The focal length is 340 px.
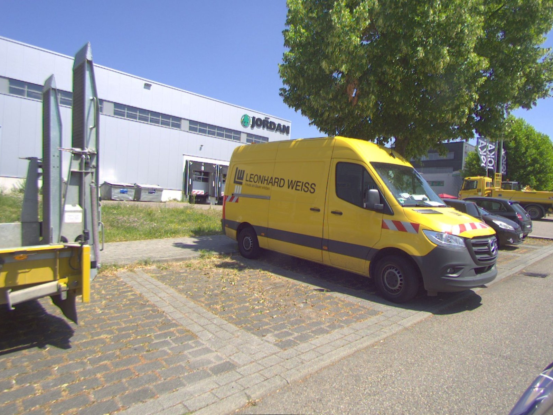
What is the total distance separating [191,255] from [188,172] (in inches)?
1142

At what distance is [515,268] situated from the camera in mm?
7575

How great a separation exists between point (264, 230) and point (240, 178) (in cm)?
150

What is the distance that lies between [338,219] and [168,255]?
11.6 ft

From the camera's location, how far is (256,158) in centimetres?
777

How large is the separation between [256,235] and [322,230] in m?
1.96

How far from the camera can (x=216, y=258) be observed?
7379 mm

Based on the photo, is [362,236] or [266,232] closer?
[362,236]

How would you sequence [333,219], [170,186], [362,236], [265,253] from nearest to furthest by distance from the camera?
[362,236]
[333,219]
[265,253]
[170,186]

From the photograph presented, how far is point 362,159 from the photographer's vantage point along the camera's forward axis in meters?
5.68

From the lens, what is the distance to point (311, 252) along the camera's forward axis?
6.42m

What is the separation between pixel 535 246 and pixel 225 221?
988 centimetres

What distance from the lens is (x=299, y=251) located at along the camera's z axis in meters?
6.64

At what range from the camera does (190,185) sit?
115ft

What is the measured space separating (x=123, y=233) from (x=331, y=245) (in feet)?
19.4

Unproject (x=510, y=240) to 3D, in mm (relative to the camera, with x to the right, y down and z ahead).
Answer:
(7234, 994, 10632)

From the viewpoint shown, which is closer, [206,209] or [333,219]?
[333,219]

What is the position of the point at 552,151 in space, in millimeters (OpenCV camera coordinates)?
(30863, -6067, 38454)

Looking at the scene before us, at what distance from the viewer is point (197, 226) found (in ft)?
35.6

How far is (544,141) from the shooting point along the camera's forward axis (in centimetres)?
3895

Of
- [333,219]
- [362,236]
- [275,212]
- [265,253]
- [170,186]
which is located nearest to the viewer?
[362,236]

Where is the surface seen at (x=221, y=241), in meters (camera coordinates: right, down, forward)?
(-1.46, 0.86, 9.06)

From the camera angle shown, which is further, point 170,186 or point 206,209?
point 170,186
